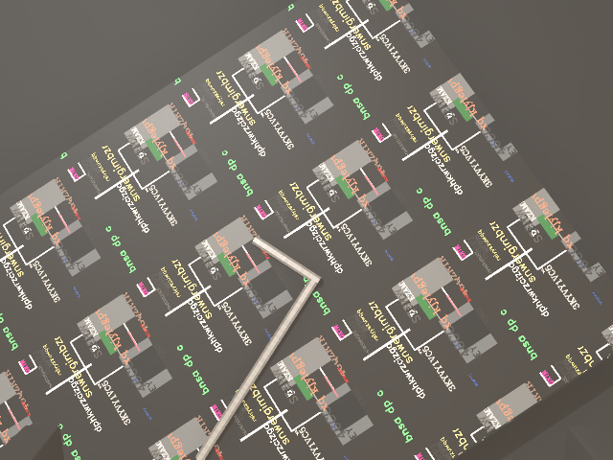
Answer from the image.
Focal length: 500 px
the surface at (441, 383) distance from viewpoint: 0.17 m
the surface at (568, 180) camera range: 0.20 m
real distance the surface at (517, 305) to the surface at (373, 280): 0.05 m
